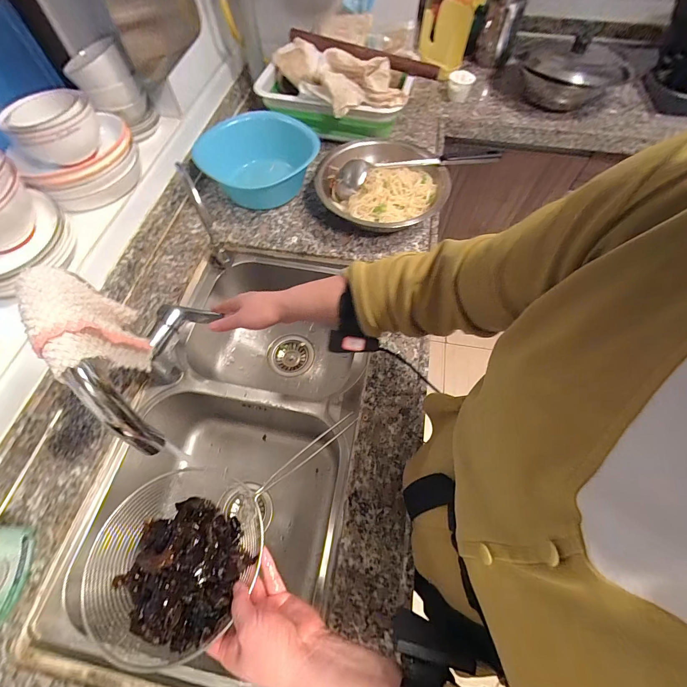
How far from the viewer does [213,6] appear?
79.2 centimetres

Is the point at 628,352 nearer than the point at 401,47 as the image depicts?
Yes

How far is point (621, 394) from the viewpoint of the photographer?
18.1cm

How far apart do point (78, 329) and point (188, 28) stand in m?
1.003

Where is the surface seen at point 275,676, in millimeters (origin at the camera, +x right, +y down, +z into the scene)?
(-59, 289, 287)

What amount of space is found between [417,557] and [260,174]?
86.7 centimetres

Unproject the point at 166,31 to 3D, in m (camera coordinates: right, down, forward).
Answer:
(-0.470, -0.830, 0.879)

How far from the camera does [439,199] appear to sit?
2.186 ft

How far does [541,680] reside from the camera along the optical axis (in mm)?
182

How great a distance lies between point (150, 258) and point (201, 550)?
57.8 cm

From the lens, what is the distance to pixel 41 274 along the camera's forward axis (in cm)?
27.8

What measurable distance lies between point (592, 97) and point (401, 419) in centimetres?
112.8

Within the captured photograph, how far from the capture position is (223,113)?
0.966m

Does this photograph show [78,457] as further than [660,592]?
Yes

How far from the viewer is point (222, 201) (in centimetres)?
78.8

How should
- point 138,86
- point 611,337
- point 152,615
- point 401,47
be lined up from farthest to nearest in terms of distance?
point 401,47 > point 138,86 > point 152,615 > point 611,337

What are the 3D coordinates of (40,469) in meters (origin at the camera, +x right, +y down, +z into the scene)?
(-0.461, 0.191, 0.502)

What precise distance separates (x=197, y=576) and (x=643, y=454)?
0.416 m

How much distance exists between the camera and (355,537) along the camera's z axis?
45.3 cm

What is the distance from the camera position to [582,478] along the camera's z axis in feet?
0.606

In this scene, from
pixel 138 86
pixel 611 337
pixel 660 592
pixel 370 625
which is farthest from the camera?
pixel 138 86

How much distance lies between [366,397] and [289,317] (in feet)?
0.624

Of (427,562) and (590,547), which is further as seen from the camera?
(427,562)
